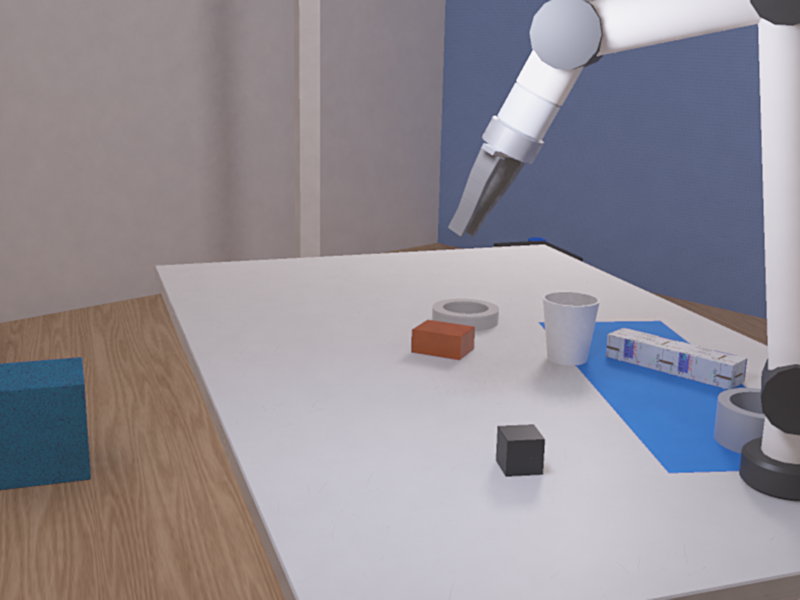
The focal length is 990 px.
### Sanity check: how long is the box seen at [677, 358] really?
Probably 0.7 ft.

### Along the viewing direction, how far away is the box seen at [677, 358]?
About 4.6 ft.

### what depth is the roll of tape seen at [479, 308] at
5.4 ft, roughly.

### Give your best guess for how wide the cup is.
The cup: about 0.2 ft.

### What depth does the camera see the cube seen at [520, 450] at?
I'd say 3.5 ft.

